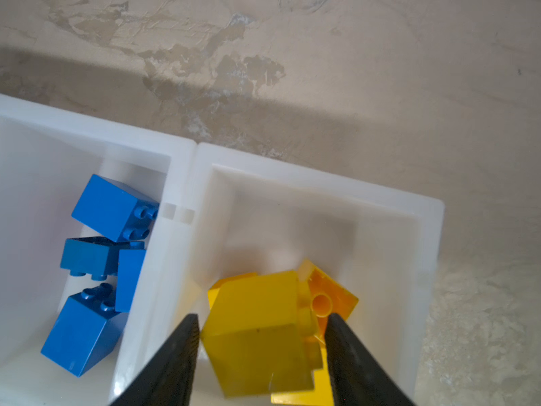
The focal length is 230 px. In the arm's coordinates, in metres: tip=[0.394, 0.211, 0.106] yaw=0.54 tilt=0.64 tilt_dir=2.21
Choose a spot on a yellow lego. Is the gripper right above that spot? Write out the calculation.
Yellow lego: at (263, 348)
Where the gripper would land: (260, 330)
Error right in the image ~ 0.002 m
Error up in the image ~ -0.005 m
Image right, in the arm's axes = (cos(yaw), sin(yaw)) = (cos(0.54), sin(0.54)) = (0.858, 0.514)
Image up, in the arm's axes = (-sin(yaw), cos(yaw)) = (-0.514, 0.858)
Move = error right * image right + error up * image up = 0.002 * (0.858, 0.514) + (-0.005) * (-0.514, 0.858) = (0.004, -0.003) m
Goal = tip + move = (0.394, 0.211) + (0.004, -0.003) = (0.398, 0.208) m
Distance to move = sqrt(0.004**2 + (-0.003)**2) = 0.005 m
Lined up (within 0.02 m)? 0.005 < 0.02, so yes
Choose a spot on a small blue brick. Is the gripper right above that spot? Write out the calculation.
Small blue brick: at (89, 324)
Where the gripper would land: (260, 330)
Error right in the image ~ -0.119 m
Error up in the image ~ -0.018 m (as if seen from straight overhead; perspective puts the point's pixel above the landing spot)
Image right, in the arm's axes = (cos(yaw), sin(yaw)) = (cos(0.54), sin(0.54)) = (0.858, 0.514)
Image up, in the arm's axes = (-sin(yaw), cos(yaw)) = (-0.514, 0.858)
Move = error right * image right + error up * image up = -0.119 * (0.858, 0.514) + (-0.018) * (-0.514, 0.858) = (-0.093, -0.077) m
Goal = tip + move = (0.394, 0.211) + (-0.093, -0.077) = (0.301, 0.134) m
Distance to move = sqrt((-0.093)**2 + (-0.077)**2) = 0.121 m
Lined up (within 0.02 m)? 0.121 >= 0.02, so no
